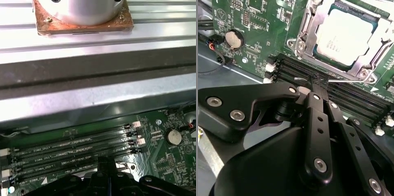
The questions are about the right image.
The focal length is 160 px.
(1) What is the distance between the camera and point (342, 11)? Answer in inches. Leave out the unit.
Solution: 5.2
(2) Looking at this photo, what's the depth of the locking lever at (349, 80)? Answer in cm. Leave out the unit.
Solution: 17.3
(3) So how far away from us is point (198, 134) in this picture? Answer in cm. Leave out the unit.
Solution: 7.2
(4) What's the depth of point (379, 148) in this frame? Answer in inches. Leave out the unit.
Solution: 3.8
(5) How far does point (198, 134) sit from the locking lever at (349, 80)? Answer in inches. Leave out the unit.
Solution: 5.8
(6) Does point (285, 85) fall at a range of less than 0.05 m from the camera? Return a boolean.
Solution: False
